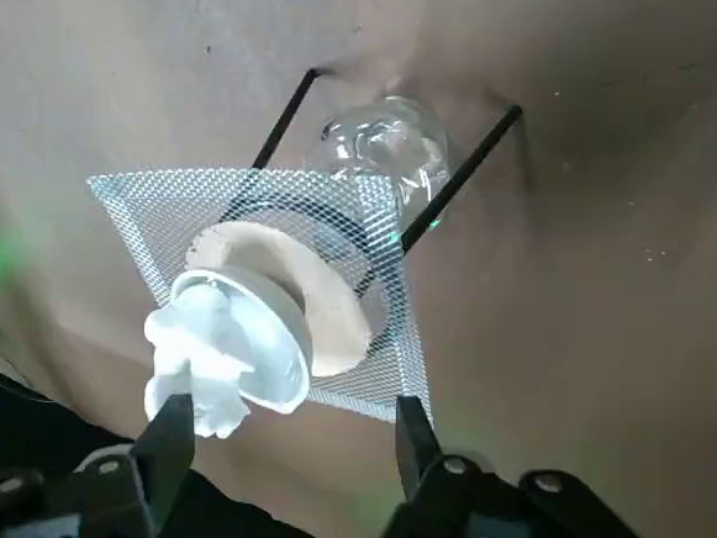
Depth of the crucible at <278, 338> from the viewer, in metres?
approx. 0.160 m
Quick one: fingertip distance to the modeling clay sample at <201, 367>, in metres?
approx. 0.034 m
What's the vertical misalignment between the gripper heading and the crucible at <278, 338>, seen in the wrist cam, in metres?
up by 0.022 m
